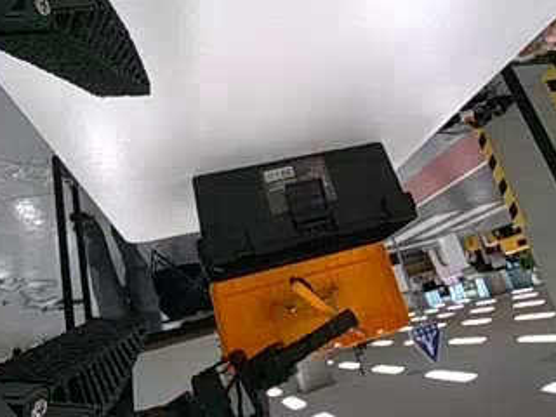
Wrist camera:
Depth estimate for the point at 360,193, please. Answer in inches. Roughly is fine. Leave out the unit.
24
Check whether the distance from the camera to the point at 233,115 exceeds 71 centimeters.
No.
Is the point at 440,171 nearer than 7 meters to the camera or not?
Yes.
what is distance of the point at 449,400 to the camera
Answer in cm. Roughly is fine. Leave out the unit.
507
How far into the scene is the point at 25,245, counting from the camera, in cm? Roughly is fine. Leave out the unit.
277
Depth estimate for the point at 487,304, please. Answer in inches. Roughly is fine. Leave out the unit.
389
